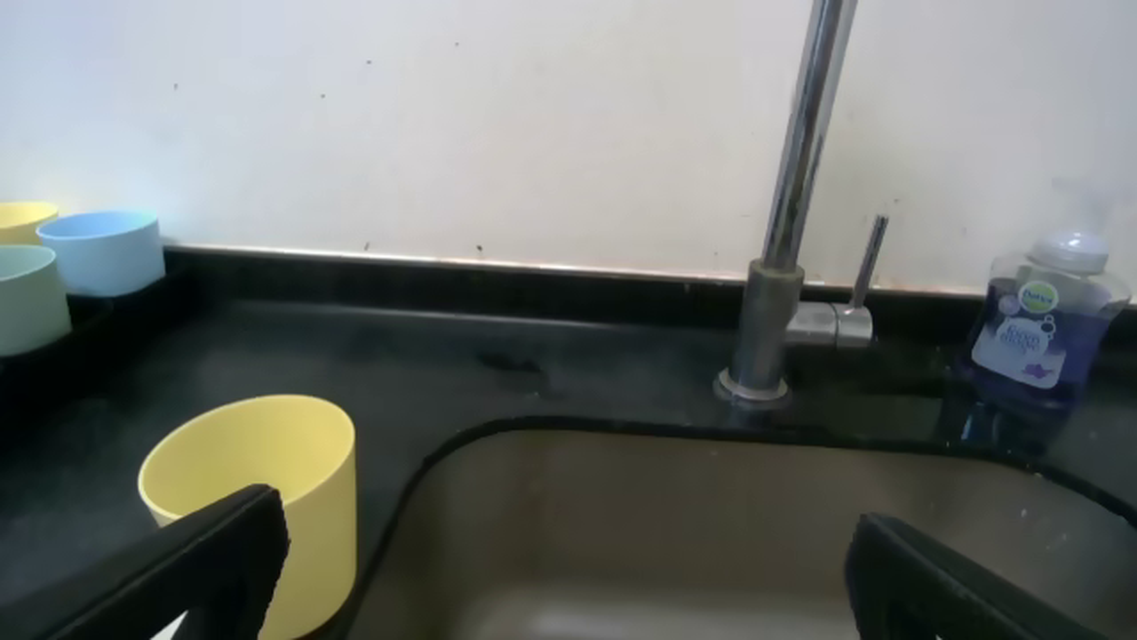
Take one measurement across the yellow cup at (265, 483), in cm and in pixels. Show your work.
True size ≈ 9.8 cm
Edge pixels: (204, 414), (353, 582)
Size in pixels = √((353 − 204)² + (582 − 414)²) = 225 px
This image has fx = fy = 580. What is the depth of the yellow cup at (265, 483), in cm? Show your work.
Distance = focal length × true size ÷ size in pixels = 580 × 9.8 ÷ 225 = 25.3 cm
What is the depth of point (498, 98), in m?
0.451
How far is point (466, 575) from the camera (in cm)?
40.9
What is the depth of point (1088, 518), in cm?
35.9
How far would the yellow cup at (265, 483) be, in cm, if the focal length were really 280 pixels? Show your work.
Distance = focal length × true size ÷ size in pixels = 280 × 9.8 ÷ 225 = 12.2 cm
